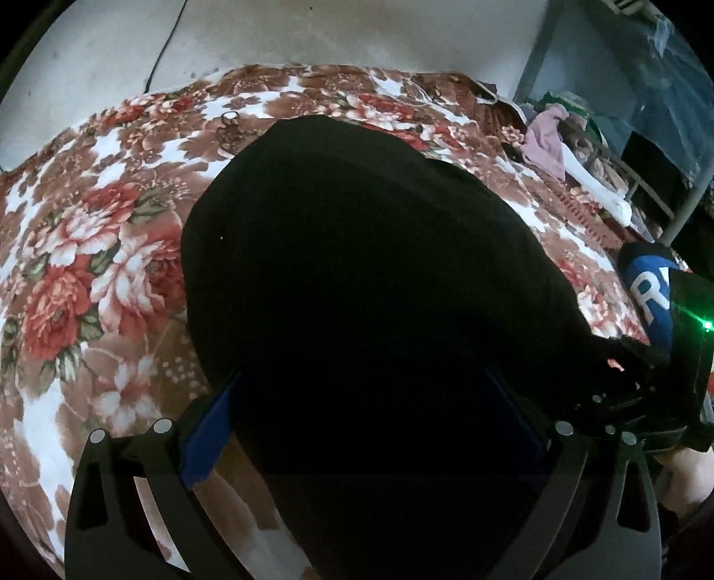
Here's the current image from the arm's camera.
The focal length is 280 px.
camera-to-spot at (x=591, y=285) distance ... 33.4 centimeters
viewer distance to the spot at (x=362, y=72) ... 57.1 centimeters
the spot at (x=129, y=264) distance from lens ... 20.4 centimeters
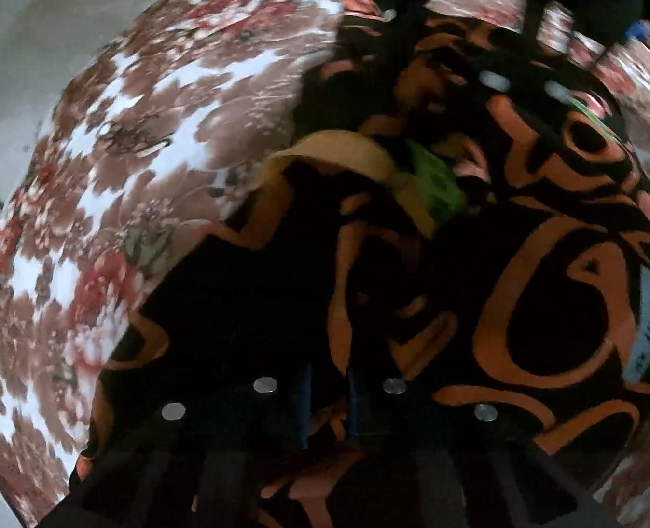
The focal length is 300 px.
camera-to-spot at (x=172, y=220) distance ... 27.0 centimeters
viewer distance to the spot at (x=213, y=72) ... 35.3 centimeters
the spot at (x=172, y=201) distance from lens ... 27.9 centimeters
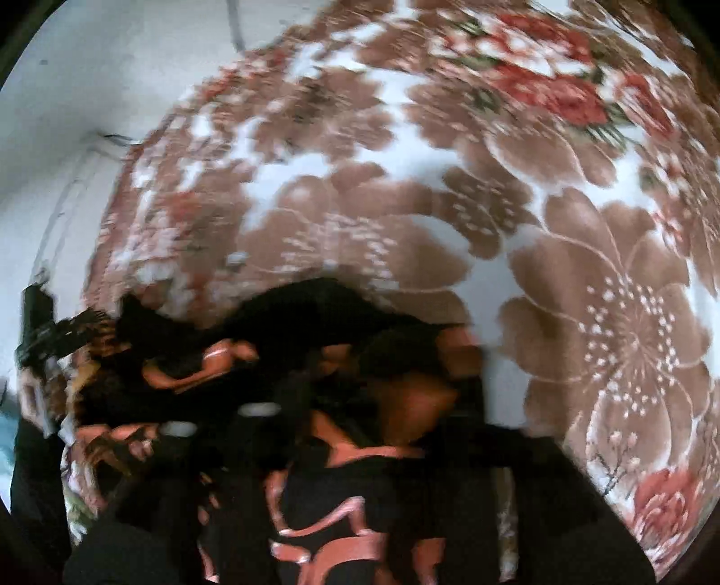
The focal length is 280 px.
camera-to-spot at (x=210, y=116) distance ... 43.0 centimeters
viewer distance to the spot at (x=152, y=241) ... 37.3 centimeters
the spot at (x=305, y=146) distance from lens ... 28.8 centimeters
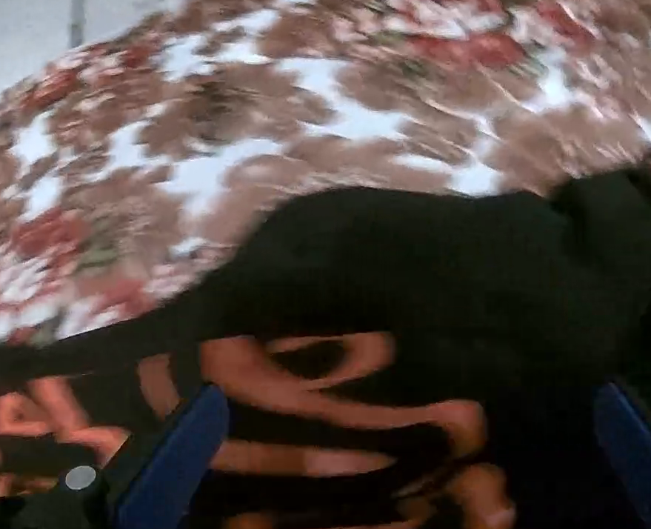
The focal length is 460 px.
camera-to-spot at (x=267, y=443) distance ... 18.9 centimeters
viewer distance to the spot at (x=610, y=364) ... 19.9 centimeters
the spot at (x=475, y=377) distance from lens ... 20.4 centimeters
